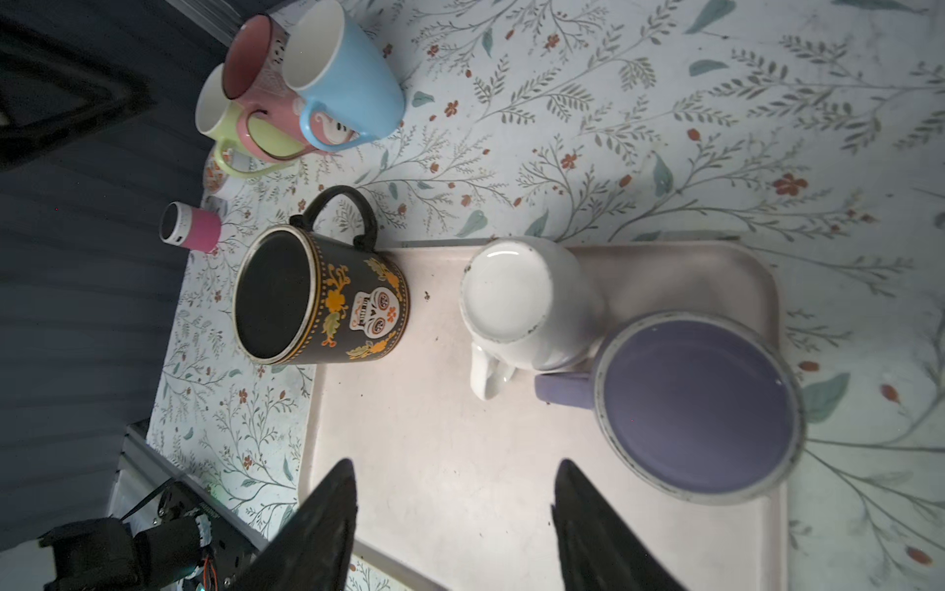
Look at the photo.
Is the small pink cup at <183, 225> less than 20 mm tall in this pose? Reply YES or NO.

NO.

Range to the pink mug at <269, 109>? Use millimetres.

The camera is 341 mm from the pink mug at <269, 109>.

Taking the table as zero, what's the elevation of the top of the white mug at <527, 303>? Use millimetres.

Its top is 107 mm up.

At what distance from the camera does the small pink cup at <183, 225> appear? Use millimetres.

About 497 mm.

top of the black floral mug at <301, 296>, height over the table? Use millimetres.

It reaches 116 mm.

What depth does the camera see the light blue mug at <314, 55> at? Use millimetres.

It's 340 mm away.

